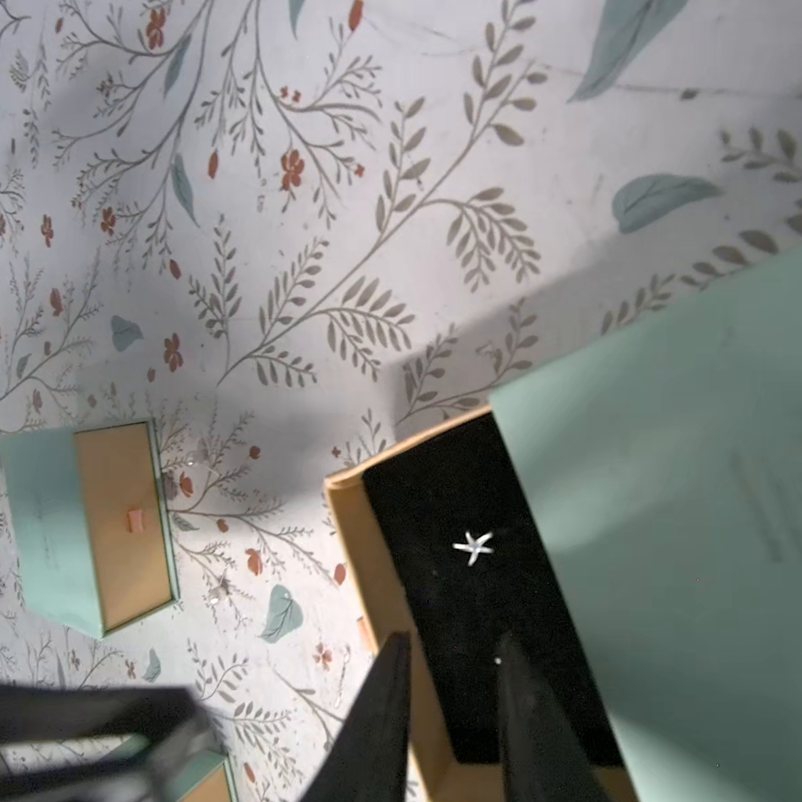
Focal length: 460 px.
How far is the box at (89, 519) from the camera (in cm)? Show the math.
Actual size: about 8.9 cm
Endpoints: (75, 428), (107, 633)
Apparent size = sqrt((107 - 75)^2 + (633 - 428)^2) = 207 px
Depth = focal length * actual size / apparent size = 460 * 8.9 / 207 = 19.8 cm
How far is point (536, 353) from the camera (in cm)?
12.8
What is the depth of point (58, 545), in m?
0.22
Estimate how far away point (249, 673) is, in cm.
21.4
